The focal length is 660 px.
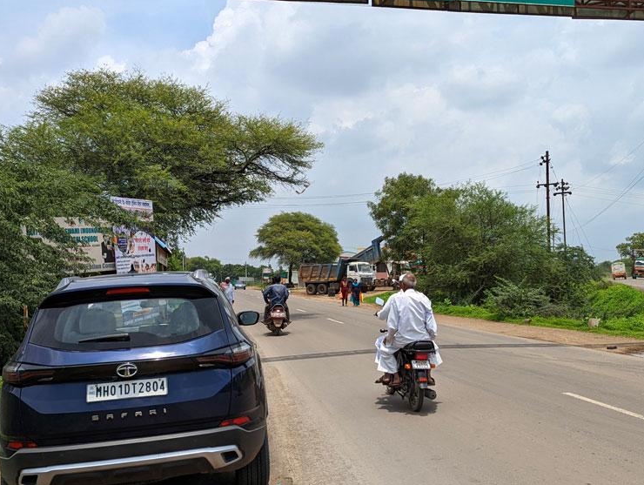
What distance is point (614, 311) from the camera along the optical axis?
28.2 meters

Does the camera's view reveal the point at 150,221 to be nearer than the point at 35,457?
No

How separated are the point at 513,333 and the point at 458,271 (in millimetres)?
12867

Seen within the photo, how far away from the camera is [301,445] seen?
6.67m

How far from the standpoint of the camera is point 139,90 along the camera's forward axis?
33.1 metres

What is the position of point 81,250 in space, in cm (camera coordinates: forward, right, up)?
(1176, -413, -13)

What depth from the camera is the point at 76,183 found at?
40.3 feet

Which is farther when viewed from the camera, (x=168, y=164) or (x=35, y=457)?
(x=168, y=164)

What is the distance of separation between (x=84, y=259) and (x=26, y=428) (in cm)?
778

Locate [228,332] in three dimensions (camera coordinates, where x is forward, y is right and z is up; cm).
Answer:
(492, -68, -66)

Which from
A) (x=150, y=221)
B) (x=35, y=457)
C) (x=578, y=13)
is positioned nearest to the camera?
(x=35, y=457)

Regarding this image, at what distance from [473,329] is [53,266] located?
1516 cm

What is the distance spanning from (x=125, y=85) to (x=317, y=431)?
29286 millimetres

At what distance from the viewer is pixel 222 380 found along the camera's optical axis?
4.68m

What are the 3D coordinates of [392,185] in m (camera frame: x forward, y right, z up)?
(64.49, 6.97, 5.67)

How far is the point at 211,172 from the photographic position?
99.0 ft

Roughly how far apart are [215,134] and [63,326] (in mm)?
25563

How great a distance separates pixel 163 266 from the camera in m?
27.4

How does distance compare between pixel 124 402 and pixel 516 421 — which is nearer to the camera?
pixel 124 402

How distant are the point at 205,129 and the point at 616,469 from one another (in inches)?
1070

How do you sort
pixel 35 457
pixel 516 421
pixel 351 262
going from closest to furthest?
pixel 35 457
pixel 516 421
pixel 351 262

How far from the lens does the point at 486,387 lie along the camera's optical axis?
31.5 ft

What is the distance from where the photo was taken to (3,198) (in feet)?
27.1
